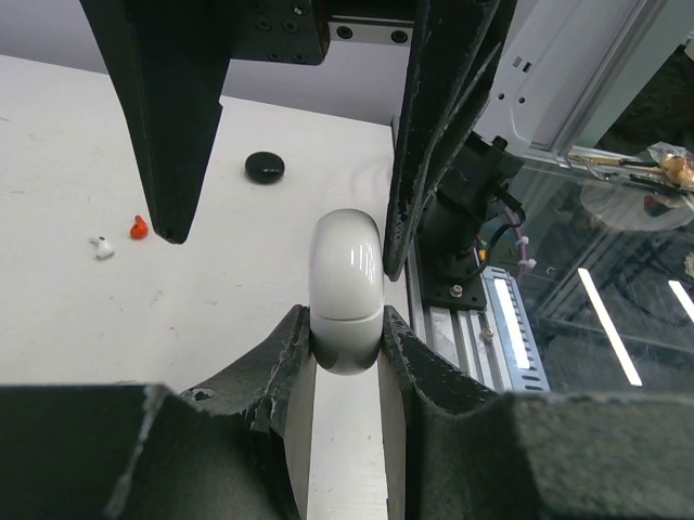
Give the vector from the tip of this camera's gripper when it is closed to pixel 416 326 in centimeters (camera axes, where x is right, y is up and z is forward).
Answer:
(6.8, -4.3, 26.8)

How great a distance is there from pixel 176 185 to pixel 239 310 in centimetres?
26.3

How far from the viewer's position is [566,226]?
587mm

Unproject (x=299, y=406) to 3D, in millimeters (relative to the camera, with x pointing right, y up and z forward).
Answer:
(-11, -33, 97)

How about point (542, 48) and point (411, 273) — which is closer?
point (542, 48)

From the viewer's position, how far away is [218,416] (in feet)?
0.141

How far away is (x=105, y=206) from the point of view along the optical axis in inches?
17.59

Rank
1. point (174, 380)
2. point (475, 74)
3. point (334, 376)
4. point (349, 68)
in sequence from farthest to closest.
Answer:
point (349, 68) > point (334, 376) > point (174, 380) > point (475, 74)

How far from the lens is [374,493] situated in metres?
0.303

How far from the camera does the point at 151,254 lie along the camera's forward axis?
415 millimetres

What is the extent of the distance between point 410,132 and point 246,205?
40.7 cm

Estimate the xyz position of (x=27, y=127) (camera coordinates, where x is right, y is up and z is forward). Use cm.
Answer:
(-39.0, 16.7, 51.3)

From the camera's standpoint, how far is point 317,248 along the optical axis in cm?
12.0

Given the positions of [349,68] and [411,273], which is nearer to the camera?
[411,273]

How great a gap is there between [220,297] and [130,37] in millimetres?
303

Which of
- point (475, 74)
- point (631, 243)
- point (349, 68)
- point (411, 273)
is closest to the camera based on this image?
point (475, 74)

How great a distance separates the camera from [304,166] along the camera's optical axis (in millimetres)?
566

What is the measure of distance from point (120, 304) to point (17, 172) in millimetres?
226

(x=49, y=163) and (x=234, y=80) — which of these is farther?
(x=234, y=80)

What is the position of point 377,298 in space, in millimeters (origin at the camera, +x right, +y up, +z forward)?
(8, -9, 115)

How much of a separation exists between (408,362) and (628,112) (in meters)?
1.487

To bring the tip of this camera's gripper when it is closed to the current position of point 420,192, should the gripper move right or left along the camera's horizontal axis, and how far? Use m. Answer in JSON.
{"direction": "right", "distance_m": 0.020}

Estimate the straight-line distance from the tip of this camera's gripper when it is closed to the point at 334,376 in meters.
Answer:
0.226

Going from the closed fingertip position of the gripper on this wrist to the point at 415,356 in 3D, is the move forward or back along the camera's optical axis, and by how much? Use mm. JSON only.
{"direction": "back", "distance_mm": 53}

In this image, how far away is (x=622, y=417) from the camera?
0.032m

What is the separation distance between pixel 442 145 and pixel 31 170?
1.644 feet

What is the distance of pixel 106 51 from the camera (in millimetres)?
116
